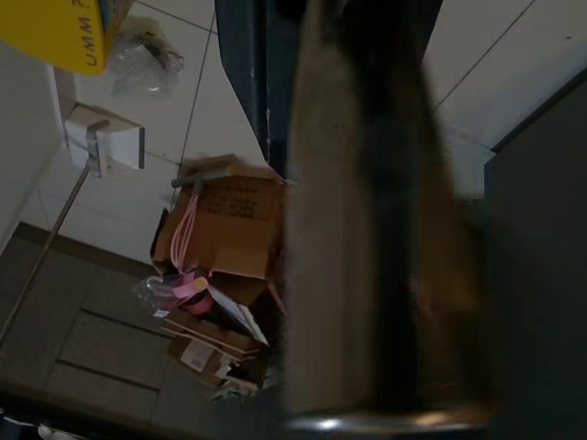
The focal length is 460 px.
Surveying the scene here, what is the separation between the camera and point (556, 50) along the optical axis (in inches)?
33.47

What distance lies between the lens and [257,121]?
76 mm

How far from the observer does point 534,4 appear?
0.791m

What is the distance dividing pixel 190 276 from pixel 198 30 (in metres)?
0.593

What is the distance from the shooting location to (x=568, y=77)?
88.9cm

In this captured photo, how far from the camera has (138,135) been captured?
1272mm

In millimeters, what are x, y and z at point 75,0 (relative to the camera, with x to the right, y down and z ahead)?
(-313, -315, 642)

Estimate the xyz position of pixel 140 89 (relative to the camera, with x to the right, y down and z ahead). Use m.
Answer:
(-0.347, -0.296, 1.025)

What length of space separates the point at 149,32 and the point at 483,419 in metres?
1.074

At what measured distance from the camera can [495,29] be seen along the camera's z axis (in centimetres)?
83.8

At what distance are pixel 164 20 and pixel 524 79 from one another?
72.8 centimetres

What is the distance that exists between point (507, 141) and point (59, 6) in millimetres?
910

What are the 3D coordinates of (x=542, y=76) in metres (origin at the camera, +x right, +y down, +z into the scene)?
(0.471, -0.273, 0.897)

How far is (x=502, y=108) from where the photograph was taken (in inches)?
38.40

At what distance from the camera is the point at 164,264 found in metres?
1.243

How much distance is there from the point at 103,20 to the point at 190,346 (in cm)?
92.4

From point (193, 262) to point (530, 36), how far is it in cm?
88.8

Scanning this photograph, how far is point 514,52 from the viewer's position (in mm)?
867
